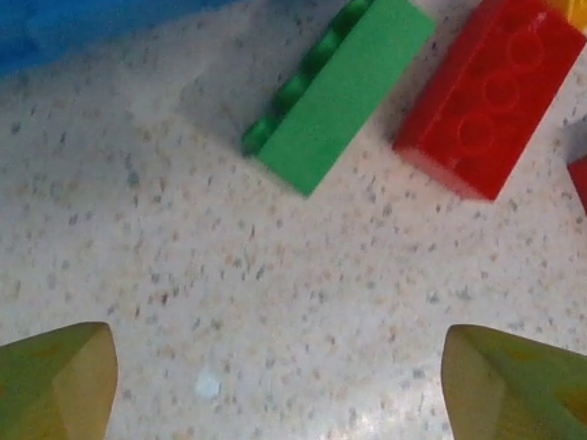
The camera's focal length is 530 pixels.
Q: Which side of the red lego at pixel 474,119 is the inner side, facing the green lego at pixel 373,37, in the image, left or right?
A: Left.
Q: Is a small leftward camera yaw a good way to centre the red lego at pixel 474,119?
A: No.
